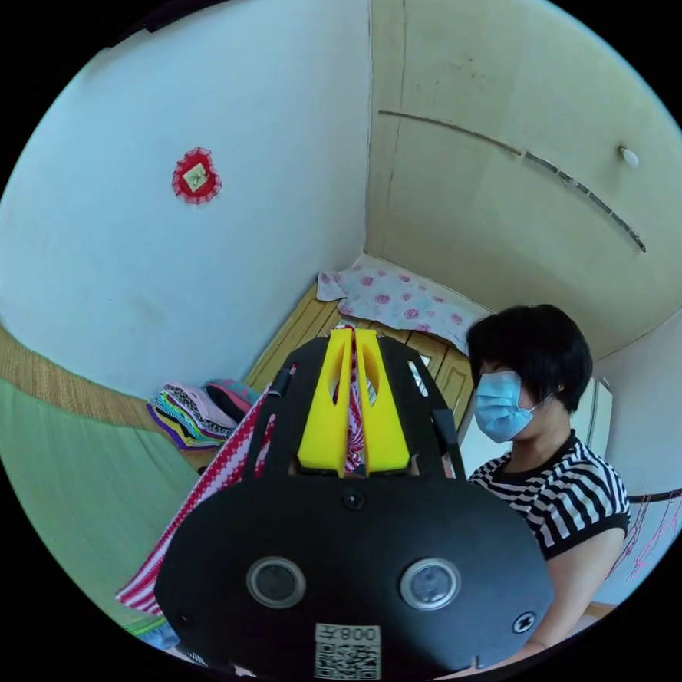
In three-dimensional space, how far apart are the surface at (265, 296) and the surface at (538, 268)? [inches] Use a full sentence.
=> Between the surface at (265, 296) and the surface at (538, 268), the distance is 108.5 in.
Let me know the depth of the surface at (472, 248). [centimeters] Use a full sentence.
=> Looking through the camera, the surface at (472, 248) is about 196.8 cm away.
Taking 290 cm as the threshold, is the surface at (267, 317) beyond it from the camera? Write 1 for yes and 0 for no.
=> 0
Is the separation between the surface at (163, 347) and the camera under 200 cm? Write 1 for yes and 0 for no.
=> 1
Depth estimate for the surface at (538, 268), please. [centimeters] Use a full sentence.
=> From the viewpoint of this photo, the surface at (538, 268) is 159.9 cm away.
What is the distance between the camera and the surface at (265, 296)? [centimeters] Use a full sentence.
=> The range from the camera to the surface at (265, 296) is 172.6 cm.
